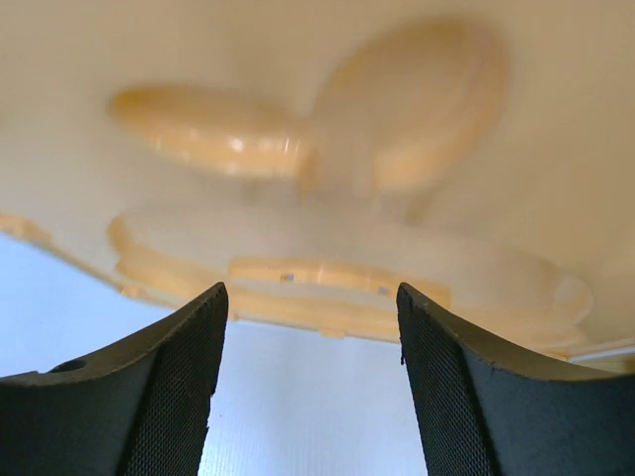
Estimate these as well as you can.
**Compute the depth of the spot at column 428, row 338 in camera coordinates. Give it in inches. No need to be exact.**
Approximately 4 in

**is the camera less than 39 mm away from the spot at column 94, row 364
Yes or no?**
No

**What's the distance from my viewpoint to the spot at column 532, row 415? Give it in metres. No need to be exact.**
Approximately 0.06 m

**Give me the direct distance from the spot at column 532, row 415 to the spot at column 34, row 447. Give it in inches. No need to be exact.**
Approximately 3 in

